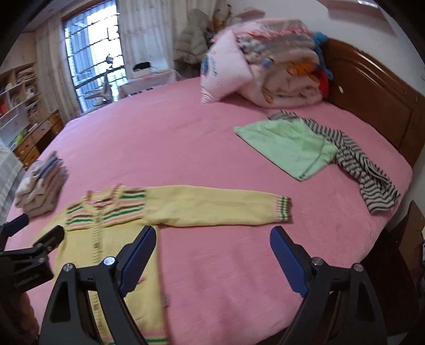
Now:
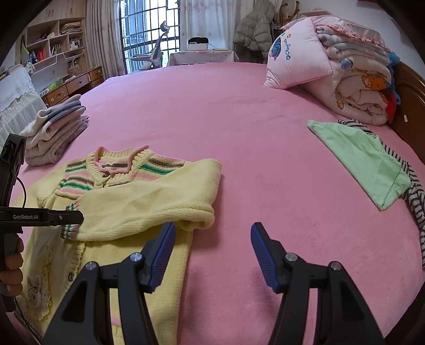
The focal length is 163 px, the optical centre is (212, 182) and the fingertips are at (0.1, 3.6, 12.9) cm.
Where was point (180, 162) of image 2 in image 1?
[143, 188]
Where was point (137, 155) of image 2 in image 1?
[116, 191]
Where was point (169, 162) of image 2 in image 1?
[136, 190]
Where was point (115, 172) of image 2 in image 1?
[104, 205]
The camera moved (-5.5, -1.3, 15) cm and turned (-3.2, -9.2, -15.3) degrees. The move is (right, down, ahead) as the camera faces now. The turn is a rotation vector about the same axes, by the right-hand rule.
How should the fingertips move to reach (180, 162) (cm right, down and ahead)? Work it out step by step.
Match in image 1: (143, 188)
Lens distortion: small
Without the rotation = (143, 188) rotated by (3.2, 9.2, 15.3) degrees = (174, 165)
Shift in x = 174 - 180 = -6 px, too small to triangulate
Depth ~ 25.0 cm
Right of the camera ~ -5.1 cm
Down from the camera ~ -3.2 cm
Offset = (right, down, depth) - fingertips = (-5.1, -3.2, 25.0) - (0.1, 3.6, 12.9) = (-5.2, -6.8, 12.1) cm
If I closed now, would that point be between the fingertips? no
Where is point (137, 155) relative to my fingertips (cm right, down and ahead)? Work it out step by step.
Match in image 1: (116, 191)
Lens distortion: too large to triangulate
Depth ~ 25.2 cm
Right of the camera ~ -12.7 cm
Down from the camera ~ -4.5 cm
Offset = (right, down, depth) - fingertips = (-12.7, -4.5, 25.2) - (0.1, 3.6, 12.9) = (-12.8, -8.1, 12.3) cm
If I closed now, would that point be between the fingertips? no
